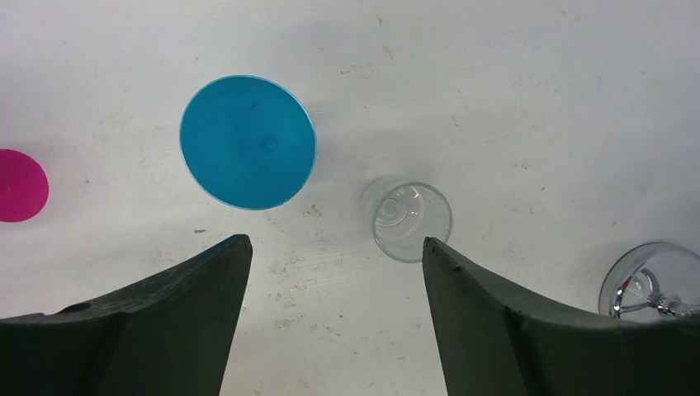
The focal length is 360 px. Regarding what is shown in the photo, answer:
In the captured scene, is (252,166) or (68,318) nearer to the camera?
(68,318)

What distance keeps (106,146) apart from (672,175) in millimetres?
653

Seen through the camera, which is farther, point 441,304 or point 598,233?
point 598,233

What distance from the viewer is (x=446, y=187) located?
40.7 centimetres

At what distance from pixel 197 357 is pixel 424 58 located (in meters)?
0.371

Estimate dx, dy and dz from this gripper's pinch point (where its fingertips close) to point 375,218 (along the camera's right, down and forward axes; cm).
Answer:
(2.7, -0.4, 13.7)

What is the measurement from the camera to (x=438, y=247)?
12.3cm

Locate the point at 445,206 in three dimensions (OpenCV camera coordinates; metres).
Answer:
(0.080, 0.003, 0.293)

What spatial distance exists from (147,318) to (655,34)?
0.563 metres

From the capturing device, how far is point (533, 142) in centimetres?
41.0

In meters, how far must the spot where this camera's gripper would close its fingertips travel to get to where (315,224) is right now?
0.251

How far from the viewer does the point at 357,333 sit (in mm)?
421

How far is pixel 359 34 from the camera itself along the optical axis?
376 millimetres

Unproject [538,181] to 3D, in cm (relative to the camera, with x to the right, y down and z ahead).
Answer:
(22.4, -2.4, 41.7)

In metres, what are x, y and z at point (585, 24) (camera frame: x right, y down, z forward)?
(0.268, -0.201, 0.398)

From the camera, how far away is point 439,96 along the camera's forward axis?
393 mm

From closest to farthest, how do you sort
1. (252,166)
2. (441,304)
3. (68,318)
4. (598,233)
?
(68,318)
(441,304)
(252,166)
(598,233)

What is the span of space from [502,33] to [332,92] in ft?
0.655

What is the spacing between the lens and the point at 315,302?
1.347 feet

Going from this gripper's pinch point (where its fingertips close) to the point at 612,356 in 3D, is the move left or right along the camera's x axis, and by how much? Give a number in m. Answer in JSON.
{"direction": "right", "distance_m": 0.039}

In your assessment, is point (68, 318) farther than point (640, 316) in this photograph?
No

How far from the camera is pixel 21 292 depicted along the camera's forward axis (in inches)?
14.88

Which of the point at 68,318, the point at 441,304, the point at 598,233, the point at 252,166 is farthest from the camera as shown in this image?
the point at 598,233

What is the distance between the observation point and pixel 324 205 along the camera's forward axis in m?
0.397

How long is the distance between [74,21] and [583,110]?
55.2cm

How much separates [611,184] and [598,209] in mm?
34

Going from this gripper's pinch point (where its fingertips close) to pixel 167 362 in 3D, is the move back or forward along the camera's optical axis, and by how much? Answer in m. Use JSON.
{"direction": "back", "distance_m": 0.067}
